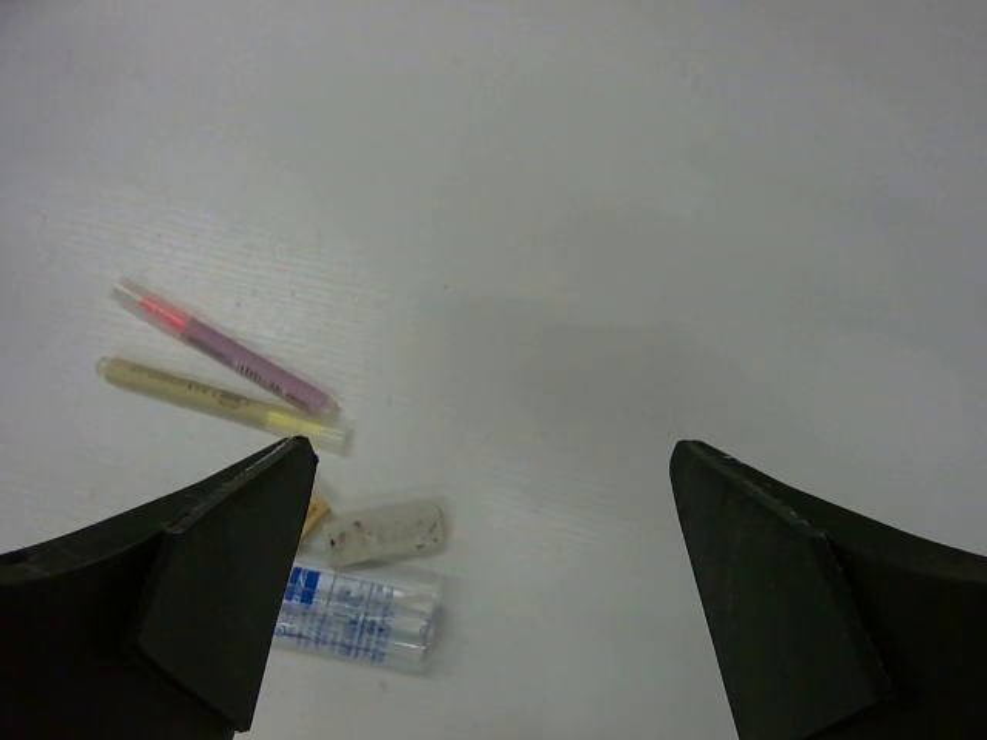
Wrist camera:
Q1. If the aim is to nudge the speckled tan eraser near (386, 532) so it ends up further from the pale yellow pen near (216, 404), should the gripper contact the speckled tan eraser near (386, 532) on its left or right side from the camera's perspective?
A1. left

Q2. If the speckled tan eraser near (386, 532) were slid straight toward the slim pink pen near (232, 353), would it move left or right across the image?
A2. left

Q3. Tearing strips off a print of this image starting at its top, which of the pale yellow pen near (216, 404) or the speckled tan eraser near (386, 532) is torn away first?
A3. the pale yellow pen

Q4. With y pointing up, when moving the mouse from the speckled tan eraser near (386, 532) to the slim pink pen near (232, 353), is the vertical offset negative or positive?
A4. positive

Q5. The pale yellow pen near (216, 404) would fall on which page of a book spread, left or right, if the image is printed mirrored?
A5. right

